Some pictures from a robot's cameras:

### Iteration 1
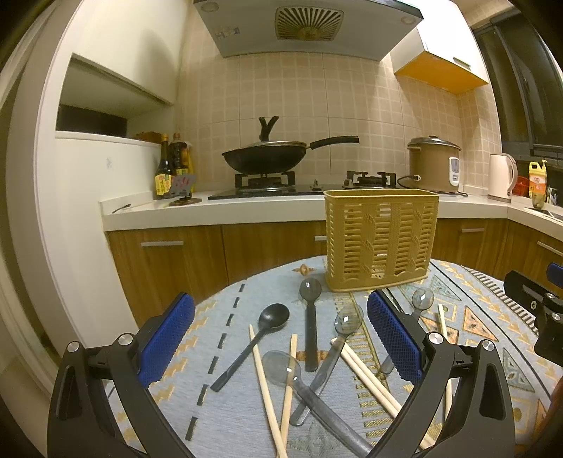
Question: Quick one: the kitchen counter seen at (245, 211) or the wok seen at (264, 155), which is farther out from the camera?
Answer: wok


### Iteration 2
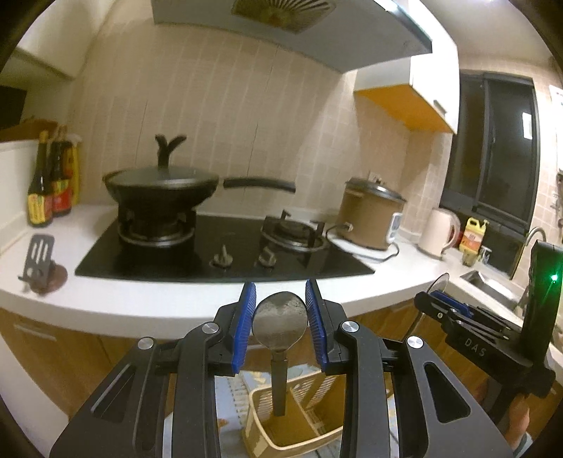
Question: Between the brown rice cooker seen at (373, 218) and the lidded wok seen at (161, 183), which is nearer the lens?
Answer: lidded wok

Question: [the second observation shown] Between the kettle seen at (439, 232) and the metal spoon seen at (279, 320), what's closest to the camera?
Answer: metal spoon

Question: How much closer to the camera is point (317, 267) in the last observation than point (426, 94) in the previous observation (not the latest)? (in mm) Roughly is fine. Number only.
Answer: 369

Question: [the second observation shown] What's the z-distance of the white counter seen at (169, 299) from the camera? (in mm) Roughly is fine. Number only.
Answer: 302

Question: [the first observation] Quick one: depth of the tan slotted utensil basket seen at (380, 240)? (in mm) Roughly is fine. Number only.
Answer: 287

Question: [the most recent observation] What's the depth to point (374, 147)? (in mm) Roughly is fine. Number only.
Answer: 1043

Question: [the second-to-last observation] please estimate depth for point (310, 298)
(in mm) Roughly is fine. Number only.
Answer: 296

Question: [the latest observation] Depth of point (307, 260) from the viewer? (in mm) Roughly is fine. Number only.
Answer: 562

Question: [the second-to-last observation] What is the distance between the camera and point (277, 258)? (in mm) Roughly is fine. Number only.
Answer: 542

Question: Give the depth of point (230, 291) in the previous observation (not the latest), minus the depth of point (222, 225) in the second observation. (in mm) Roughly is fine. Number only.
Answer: -342

